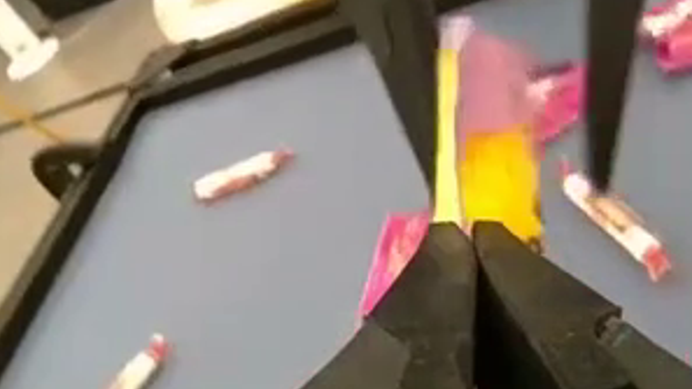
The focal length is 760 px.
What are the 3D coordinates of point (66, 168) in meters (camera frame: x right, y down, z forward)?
(-0.241, -0.023, 0.672)

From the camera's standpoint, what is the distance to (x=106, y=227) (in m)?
0.599

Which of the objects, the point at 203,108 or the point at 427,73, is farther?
the point at 203,108

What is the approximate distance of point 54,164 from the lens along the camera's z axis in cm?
67.3

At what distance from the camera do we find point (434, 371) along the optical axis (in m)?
0.065

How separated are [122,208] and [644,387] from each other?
1.906 feet

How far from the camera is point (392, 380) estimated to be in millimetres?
64

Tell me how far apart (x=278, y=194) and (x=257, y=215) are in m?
0.020

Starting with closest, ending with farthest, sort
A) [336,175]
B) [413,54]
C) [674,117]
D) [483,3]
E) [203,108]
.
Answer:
1. [413,54]
2. [674,117]
3. [336,175]
4. [483,3]
5. [203,108]

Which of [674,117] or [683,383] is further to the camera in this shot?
[674,117]

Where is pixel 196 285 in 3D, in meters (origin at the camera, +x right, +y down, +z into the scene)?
(-0.093, 0.057, 0.492)

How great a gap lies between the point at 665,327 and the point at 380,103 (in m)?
0.275

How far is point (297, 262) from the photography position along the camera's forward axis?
1.509ft

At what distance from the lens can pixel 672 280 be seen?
0.325 meters

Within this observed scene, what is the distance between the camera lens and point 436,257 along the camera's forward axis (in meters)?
0.092

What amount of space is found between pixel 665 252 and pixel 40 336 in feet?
1.355

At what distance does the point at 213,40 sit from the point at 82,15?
3823 millimetres

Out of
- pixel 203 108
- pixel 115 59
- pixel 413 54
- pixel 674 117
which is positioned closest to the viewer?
pixel 413 54

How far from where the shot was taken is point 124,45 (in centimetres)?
353.0

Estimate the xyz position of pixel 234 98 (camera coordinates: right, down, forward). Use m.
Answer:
(-0.094, -0.082, 0.650)

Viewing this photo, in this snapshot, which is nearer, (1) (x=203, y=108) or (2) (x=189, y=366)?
(2) (x=189, y=366)

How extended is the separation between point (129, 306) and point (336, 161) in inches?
6.50

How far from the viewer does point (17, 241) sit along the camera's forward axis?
263.5 cm
